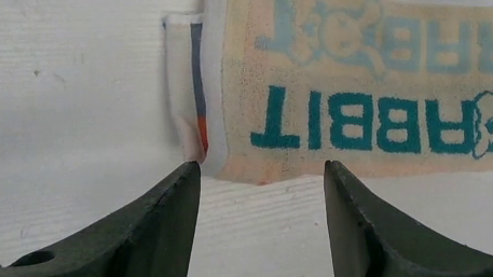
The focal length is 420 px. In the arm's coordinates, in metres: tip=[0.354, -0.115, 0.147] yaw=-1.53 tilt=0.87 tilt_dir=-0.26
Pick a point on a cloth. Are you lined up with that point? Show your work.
Cloth: at (320, 68)
Where the gripper would land if lowered vertically: (207, 131)
Offset right in the image ≈ 0.080 m
Offset up in the image ≈ 0.041 m
Image right, in the arm's axes = (cos(yaw), sin(yaw)) = (cos(-1.53), sin(-1.53)) = (0.041, -0.999)
Image up, in the arm's axes = (-sin(yaw), cos(yaw)) = (0.999, 0.041)
Move = offset right × image right + offset up × image up = 0.080 × (0.041, -0.999) + 0.041 × (0.999, 0.041) = (0.044, -0.078) m
Target = tip + move = (0.354, -0.115) + (0.044, -0.078) = (0.398, -0.193) m
Length of the move = √(0.044² + (-0.078)²) = 0.090 m
Lined up (within 0.02 m)? 0.090 ≥ 0.02, so no
